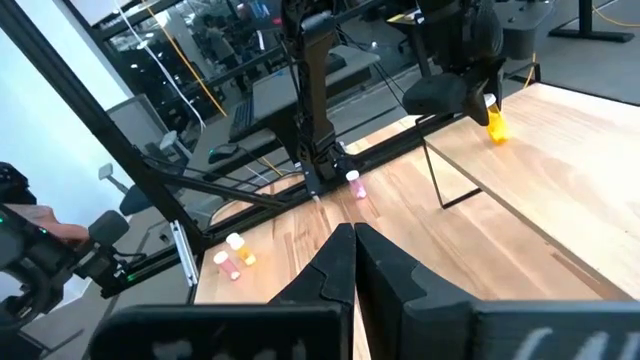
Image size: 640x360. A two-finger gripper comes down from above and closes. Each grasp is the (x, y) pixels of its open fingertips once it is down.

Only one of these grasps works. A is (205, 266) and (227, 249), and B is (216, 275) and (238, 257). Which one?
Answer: B

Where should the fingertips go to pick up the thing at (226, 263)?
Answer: [[215, 276], [239, 256]]

